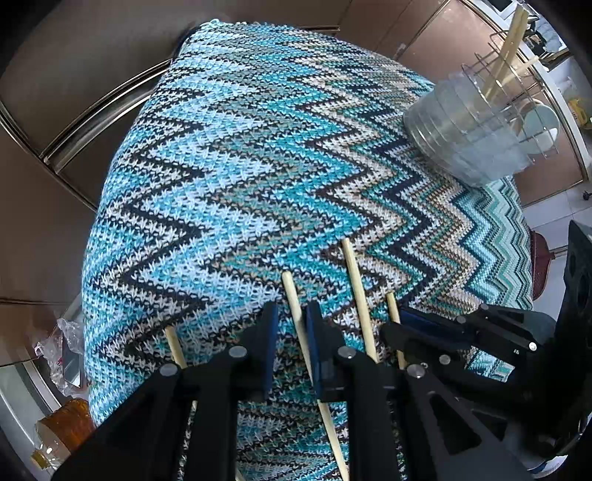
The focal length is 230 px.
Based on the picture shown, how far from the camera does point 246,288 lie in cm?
12.0

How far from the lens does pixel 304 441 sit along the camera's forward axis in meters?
0.107

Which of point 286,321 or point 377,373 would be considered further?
point 286,321

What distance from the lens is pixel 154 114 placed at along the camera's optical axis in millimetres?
124

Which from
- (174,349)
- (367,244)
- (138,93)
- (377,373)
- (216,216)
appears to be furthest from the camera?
(138,93)

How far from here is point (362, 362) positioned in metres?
0.072

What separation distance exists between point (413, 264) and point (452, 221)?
0.248 ft

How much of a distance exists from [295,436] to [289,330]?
0.239 ft

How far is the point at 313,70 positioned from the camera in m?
0.170

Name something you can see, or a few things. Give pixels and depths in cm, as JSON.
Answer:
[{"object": "zigzag knit cloth", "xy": [236, 155], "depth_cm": 13.3}]

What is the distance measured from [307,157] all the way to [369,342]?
0.128 m

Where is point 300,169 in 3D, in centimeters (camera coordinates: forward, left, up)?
(14.3, -0.5, 5.2)

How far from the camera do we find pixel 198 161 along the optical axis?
126mm

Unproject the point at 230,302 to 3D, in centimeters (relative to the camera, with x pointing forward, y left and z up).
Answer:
(11.6, 3.4, -2.8)

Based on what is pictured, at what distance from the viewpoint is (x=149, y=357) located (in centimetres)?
9.6

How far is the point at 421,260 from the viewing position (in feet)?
0.509

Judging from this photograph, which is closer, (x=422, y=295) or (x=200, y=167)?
(x=200, y=167)
